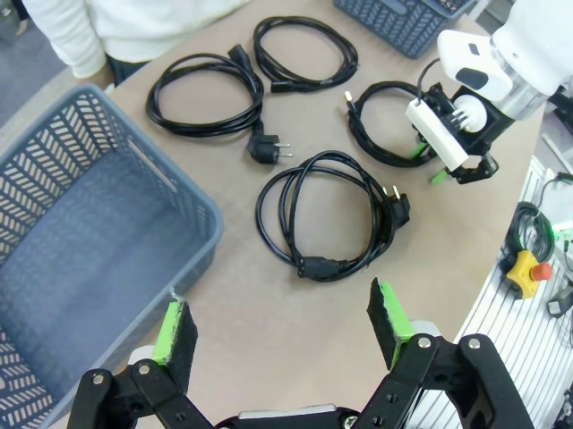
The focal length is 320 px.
[INFO] pixel [447, 298] depth (from camera): 40.0 centimetres
[INFO] pixel [205, 196] depth (from camera): 25.1 centimetres
[INFO] depth reading for pixel [375, 32]: 52.2 centimetres
[INFO] pixel [61, 316] range from camera: 30.8 centimetres
[INFO] pixel [152, 12] depth value: 38.1 centimetres
[INFO] pixel [142, 123] observed depth: 39.7 centimetres
[INFO] pixel [305, 340] depth (from camera): 35.5 centimetres
